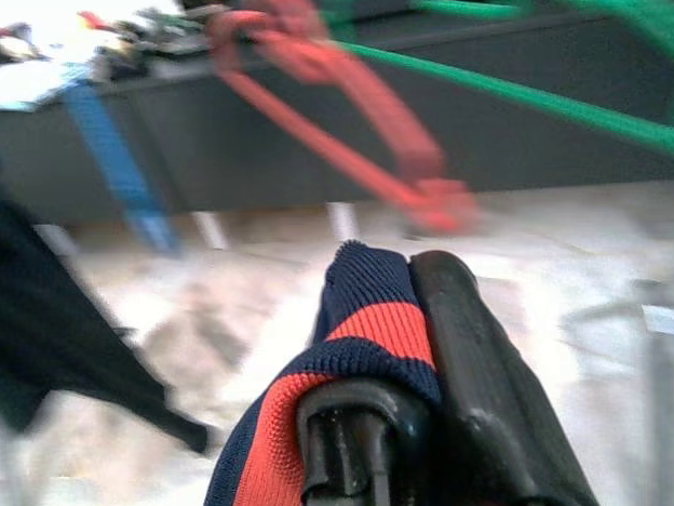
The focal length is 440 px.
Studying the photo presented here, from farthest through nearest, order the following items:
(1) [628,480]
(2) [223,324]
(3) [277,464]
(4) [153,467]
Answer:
(2) [223,324] > (4) [153,467] > (1) [628,480] > (3) [277,464]

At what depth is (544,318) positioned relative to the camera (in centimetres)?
94.5

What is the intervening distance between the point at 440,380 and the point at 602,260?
3.728 ft

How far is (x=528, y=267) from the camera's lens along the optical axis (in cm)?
105.1

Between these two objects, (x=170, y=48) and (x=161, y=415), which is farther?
(x=170, y=48)

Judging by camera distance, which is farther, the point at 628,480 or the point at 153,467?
the point at 153,467

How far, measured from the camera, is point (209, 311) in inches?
45.81

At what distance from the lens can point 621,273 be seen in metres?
0.98

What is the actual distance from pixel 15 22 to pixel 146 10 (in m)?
0.45

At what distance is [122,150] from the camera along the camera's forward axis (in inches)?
40.20

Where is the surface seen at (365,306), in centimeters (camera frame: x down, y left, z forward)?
(0.8, -0.4, 6.7)

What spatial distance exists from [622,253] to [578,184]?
0.26m

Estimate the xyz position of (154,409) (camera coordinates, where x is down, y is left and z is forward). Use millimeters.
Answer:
(264, 308, 734)

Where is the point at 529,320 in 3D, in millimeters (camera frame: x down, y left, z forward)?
(147, -419, 948)

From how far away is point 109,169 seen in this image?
106.2 centimetres

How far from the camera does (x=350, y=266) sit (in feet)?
0.25

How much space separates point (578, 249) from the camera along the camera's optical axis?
1061 millimetres

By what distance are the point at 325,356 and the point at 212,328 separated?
1116 mm

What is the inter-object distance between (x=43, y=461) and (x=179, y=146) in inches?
29.38

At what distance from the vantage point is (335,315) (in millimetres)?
70

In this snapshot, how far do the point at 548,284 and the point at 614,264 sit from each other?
161 millimetres

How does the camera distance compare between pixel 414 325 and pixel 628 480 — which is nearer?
pixel 414 325

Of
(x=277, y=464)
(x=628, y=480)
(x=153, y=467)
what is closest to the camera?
(x=277, y=464)
